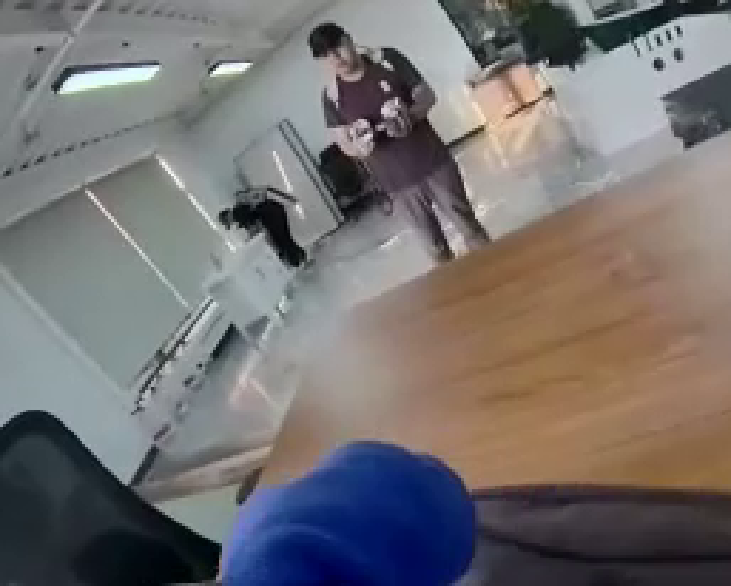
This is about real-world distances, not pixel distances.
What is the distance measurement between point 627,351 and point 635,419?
8.0 cm

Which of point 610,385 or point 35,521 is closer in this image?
point 610,385

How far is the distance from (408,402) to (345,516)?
0.386m

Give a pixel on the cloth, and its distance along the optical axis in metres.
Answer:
(317, 573), 0.090 metres

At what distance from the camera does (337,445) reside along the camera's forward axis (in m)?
0.477

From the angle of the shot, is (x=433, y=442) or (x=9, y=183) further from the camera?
(x=9, y=183)

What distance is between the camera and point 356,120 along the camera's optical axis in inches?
82.11

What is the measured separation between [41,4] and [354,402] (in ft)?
9.195

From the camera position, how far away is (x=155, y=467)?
302.2 centimetres

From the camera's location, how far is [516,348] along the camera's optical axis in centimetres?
46.0

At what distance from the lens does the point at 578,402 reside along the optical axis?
35.4 cm

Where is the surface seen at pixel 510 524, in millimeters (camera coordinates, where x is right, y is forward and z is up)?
(72, 184, -103)

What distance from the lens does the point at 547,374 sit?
404 millimetres

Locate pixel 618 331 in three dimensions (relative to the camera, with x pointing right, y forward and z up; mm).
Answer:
(239, 399, -29)

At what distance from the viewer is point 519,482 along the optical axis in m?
0.318

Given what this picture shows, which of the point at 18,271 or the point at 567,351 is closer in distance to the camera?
the point at 567,351

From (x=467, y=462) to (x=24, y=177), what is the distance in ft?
15.113

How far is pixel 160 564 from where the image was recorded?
598 mm
